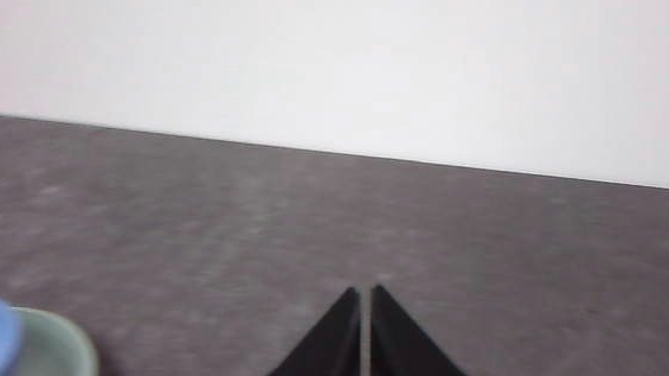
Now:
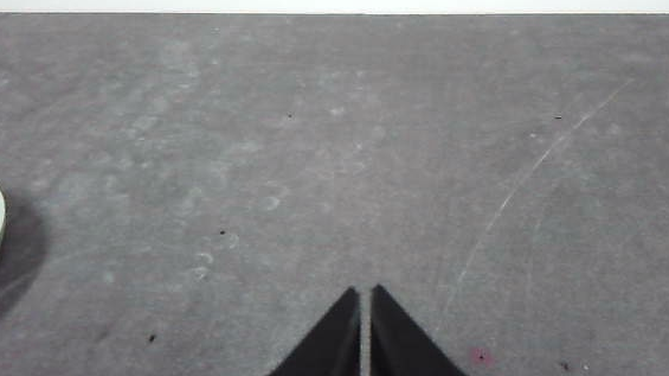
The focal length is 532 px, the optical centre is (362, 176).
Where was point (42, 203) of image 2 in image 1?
[120, 353]
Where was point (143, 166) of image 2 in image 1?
[210, 321]
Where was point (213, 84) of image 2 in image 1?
[277, 231]
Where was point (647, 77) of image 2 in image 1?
out of view
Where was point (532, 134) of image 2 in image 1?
[569, 328]
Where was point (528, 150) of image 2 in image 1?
[564, 347]
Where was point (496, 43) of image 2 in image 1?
[542, 209]
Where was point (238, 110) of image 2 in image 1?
[297, 265]
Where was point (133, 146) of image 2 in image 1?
[202, 296]
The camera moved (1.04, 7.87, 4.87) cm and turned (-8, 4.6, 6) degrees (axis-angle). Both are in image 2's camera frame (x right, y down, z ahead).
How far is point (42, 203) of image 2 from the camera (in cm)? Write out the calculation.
Match in image 1: (120, 353)
Lens distortion: small
Corrected for the turn = (120, 353) rotated by (8, -4.6, -6) degrees = (94, 305)
Parallax in y = 305 - 203 = 102 px
Pixels from centre = 305 - 176 = 129 px
Depth = (focal length × move down - pixels from centre × move ahead) / parallax = (532 × 7.87 - 129 × 4.87) / 102 = (4186.84 - 628.23) / 102 = 3558.61 / 102 = 34.9 cm
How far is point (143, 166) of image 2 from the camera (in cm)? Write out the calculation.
Match in image 1: (210, 321)
Lens distortion: small
Corrected for the turn = (210, 321) rotated by (8, -4.6, -6) degrees = (180, 263)
Parallax in y = 263 - 166 = 97 px
Pixels from centre = 263 - 176 = 87 px
Depth = (focal length × move down - pixels from centre × move ahead) / parallax = (532 × 7.87 - 87 × 4.87) / 97 = (4186.84 - 423.69) / 97 = 3763.15 / 97 = 38.8 cm
